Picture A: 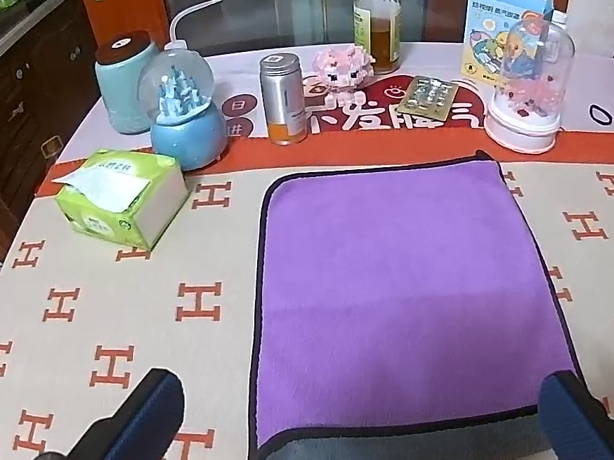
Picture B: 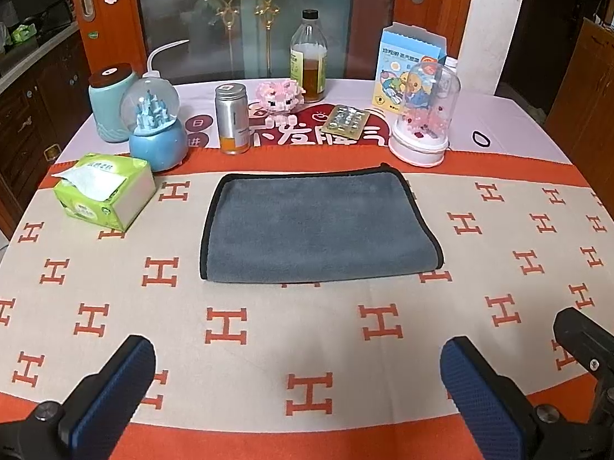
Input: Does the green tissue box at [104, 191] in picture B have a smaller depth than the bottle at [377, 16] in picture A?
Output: Yes
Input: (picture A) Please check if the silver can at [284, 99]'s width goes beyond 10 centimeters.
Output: No
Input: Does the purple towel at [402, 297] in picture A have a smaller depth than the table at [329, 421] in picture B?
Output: No
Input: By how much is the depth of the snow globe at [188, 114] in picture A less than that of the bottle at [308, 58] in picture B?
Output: 12 centimeters
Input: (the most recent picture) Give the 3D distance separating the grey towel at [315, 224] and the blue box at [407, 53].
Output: About 40 centimeters
